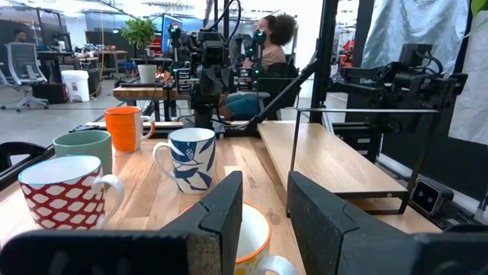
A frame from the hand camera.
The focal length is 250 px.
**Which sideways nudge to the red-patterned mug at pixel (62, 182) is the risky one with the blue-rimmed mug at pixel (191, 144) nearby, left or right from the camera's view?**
right

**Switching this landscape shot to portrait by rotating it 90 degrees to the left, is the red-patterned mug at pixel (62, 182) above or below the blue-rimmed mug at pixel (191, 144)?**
below

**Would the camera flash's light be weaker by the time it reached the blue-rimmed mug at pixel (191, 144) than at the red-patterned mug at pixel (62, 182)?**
yes

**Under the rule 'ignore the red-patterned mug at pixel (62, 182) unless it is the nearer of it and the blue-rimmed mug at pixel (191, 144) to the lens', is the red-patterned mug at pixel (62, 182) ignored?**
no

